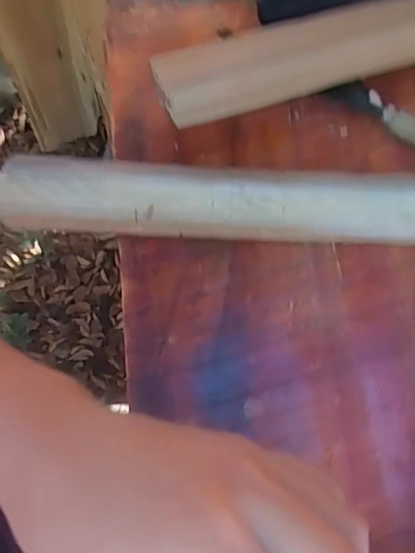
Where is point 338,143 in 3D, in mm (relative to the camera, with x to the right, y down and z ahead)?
(75, -73, 292)

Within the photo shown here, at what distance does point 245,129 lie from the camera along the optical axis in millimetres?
285

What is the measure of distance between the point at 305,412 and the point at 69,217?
0.503ft

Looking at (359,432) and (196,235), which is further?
(196,235)

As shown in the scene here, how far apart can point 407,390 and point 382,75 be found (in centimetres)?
18.5

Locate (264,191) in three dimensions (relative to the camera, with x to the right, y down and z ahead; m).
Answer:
(0.029, -0.041, 0.257)

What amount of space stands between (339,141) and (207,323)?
0.431 feet

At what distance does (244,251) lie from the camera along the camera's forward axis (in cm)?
26.3

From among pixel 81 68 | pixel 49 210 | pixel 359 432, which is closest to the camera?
pixel 359 432

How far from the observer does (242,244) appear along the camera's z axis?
0.27 metres

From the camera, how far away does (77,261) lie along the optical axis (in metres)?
1.25

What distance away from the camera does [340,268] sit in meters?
0.26

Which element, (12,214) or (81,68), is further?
(81,68)

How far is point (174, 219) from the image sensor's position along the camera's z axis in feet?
0.85

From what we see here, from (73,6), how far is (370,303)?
1.02 m

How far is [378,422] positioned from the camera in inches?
8.85

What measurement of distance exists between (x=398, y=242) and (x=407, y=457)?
0.351 ft

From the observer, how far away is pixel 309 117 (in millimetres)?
299

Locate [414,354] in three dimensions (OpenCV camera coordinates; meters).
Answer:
(0.101, 0.039, 0.237)

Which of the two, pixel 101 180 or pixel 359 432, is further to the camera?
pixel 101 180

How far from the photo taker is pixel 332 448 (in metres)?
0.22

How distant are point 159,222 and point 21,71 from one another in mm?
1106

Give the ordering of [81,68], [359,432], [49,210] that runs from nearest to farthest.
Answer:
[359,432]
[49,210]
[81,68]
